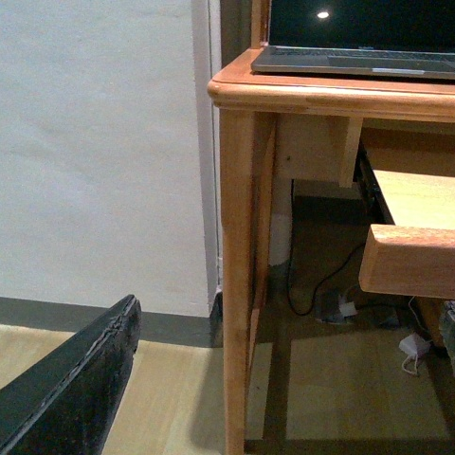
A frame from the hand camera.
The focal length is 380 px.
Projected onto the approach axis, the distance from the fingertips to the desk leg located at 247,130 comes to 32 centimeters.
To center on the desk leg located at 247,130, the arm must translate left.
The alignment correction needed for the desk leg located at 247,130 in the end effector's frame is 2 centimeters left and 4 centimeters down.
